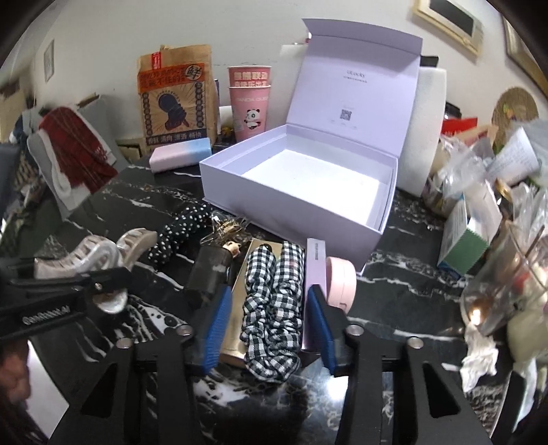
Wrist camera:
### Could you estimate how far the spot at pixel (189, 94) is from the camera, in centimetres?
About 32.2 centimetres.

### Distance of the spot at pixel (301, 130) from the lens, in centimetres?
About 36.4 centimetres.

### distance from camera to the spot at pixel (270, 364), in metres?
About 0.091 metres.

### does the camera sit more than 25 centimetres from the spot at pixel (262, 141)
Yes.

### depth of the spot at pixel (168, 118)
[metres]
About 0.346 metres.

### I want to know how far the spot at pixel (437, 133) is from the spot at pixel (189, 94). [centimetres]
About 45.2 centimetres.

